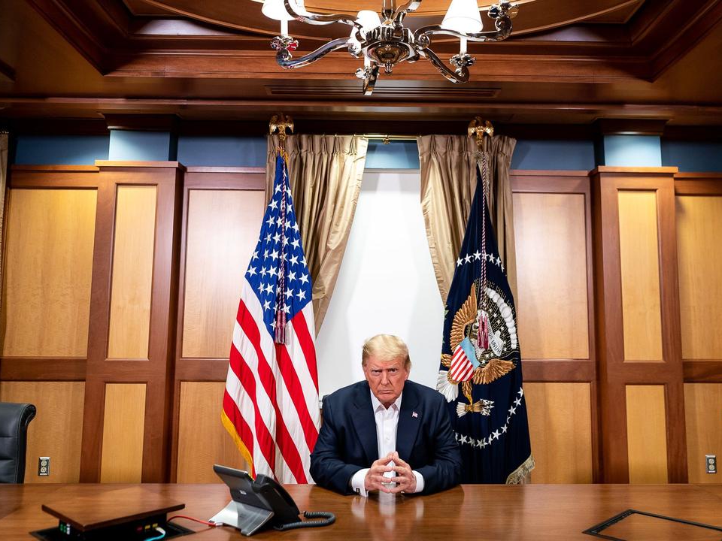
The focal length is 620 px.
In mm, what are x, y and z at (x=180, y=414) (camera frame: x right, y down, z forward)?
(-1144, 917, 3985)

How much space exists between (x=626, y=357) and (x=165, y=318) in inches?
115

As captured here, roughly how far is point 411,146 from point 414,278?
908 millimetres

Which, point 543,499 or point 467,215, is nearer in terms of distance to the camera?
point 543,499

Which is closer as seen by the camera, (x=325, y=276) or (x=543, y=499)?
(x=543, y=499)

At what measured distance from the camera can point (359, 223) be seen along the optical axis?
419 cm

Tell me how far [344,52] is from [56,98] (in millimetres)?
1856

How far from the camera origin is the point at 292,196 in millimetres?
4023

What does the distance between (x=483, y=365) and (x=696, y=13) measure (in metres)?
2.17

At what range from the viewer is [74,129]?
4302 millimetres

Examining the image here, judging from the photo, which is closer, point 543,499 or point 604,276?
point 543,499

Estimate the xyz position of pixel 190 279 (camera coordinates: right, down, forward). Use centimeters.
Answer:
(-111, 6, 408)

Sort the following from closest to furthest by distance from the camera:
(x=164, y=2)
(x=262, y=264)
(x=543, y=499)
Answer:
(x=543, y=499) → (x=164, y=2) → (x=262, y=264)

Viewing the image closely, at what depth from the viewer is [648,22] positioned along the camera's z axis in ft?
10.3

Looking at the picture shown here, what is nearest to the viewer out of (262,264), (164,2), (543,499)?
(543,499)

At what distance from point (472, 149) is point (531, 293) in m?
1.03

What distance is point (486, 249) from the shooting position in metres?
3.78

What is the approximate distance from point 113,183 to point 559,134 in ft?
9.78

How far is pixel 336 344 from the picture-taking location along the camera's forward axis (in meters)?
4.10

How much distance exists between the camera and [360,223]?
13.8ft

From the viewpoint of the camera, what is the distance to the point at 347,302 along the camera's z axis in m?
4.13

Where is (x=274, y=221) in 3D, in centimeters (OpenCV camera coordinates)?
(-53, -30, 378)

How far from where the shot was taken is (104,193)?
4.03m
